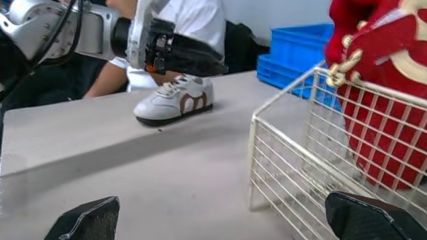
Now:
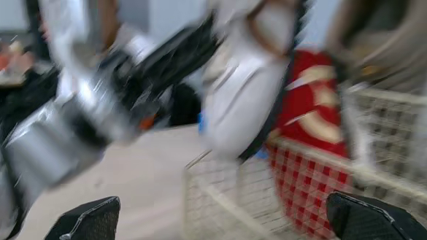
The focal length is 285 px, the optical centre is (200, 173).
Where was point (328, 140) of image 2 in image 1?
[420, 83]
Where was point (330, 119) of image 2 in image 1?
out of view
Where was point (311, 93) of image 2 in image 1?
[408, 25]
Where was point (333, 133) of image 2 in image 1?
out of view
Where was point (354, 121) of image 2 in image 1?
out of view
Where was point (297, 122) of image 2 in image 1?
[385, 60]
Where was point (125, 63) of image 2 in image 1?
moved
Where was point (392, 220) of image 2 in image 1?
on the gripper
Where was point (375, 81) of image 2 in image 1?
out of view
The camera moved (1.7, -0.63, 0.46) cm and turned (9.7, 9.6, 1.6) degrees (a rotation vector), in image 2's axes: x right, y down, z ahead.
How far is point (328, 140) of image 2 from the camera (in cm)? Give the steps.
In image 1: (420, 83)
Lens distortion: too large to triangulate
Depth by eye: about 21.7 cm
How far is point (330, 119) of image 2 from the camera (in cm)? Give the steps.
In image 1: out of view, so can't triangulate
Depth by eye: about 21.5 cm
